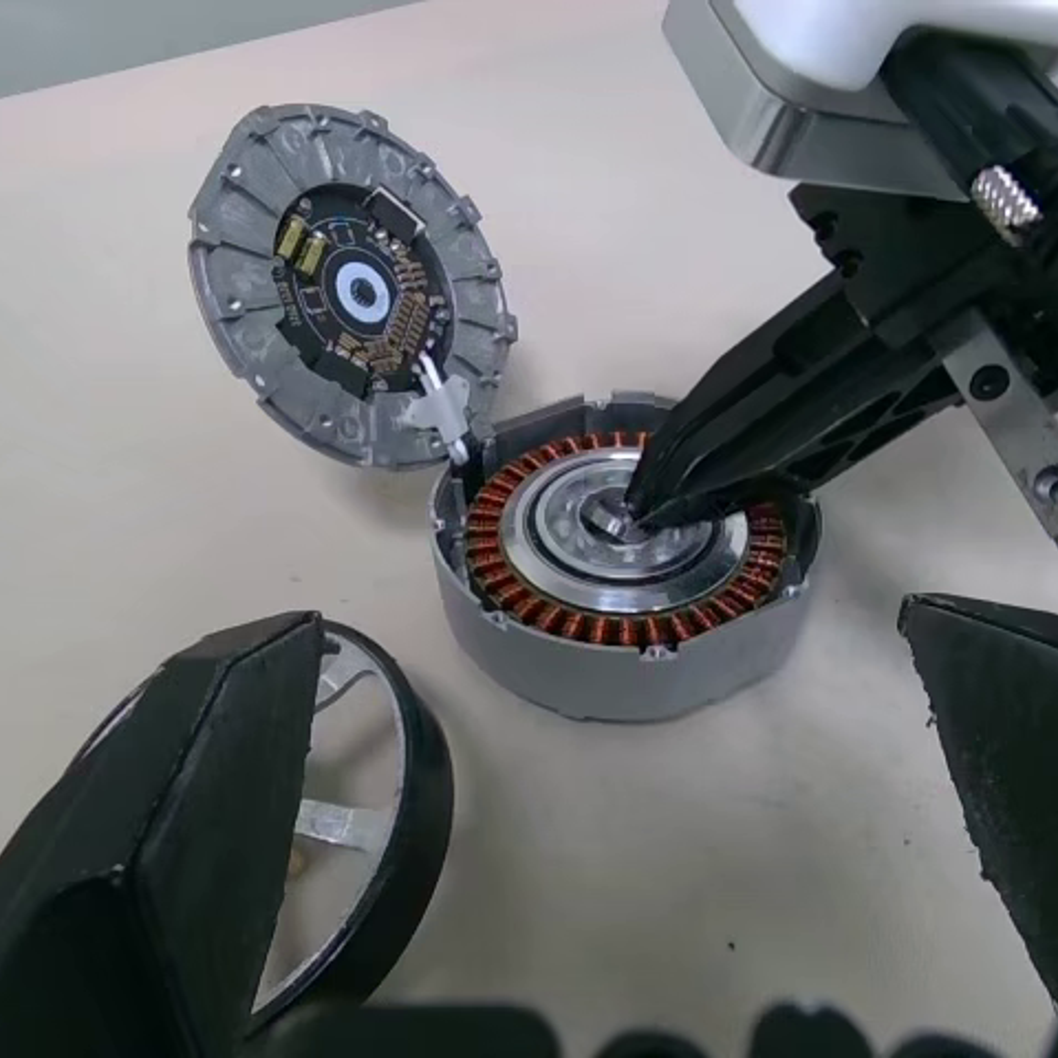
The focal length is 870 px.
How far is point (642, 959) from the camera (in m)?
0.15
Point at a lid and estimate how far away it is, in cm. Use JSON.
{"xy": [344, 270], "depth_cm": 21.0}
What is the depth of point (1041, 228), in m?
0.08
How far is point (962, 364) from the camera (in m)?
0.14
